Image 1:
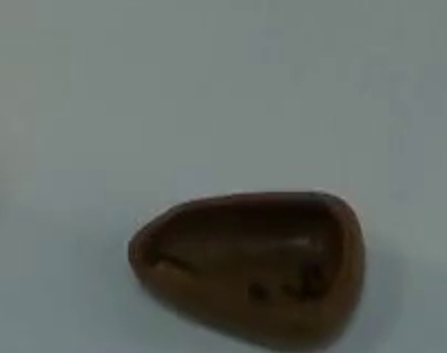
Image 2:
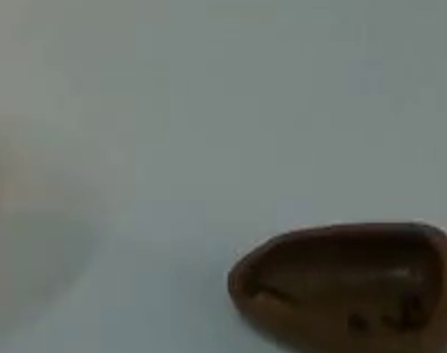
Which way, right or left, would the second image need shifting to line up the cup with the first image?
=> Left
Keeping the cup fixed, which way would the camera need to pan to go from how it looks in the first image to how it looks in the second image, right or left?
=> Left
